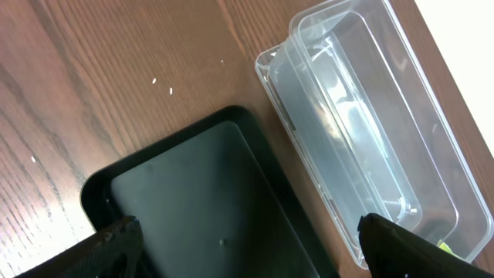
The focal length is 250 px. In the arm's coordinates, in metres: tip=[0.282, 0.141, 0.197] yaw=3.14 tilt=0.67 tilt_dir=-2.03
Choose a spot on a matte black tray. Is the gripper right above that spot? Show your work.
Matte black tray: pixel (201, 185)
Spot straight below the gripper: (188, 191)
Error right in the image ≈ 0.015 m
Error up in the image ≈ 0.007 m
Image right, in the arm's axes = (cos(yaw), sin(yaw)) = (cos(3.14), sin(3.14)) = (-1.000, 0.002)
Image up, in the arm's axes = (-sin(yaw), cos(yaw)) = (-0.002, -1.000)
Move = error right × image right + error up × image up = 0.015 × (-1.000, 0.002) + 0.007 × (-0.002, -1.000) = (-0.015, -0.007) m
Goal = tip + move = (0.282, 0.141) + (-0.015, -0.007) = (0.267, 0.134) m
Length of the move = √((-0.015)² + (-0.007)²) = 0.017 m
Lined up (within 0.02 m)? 0.017 < 0.02, so yes
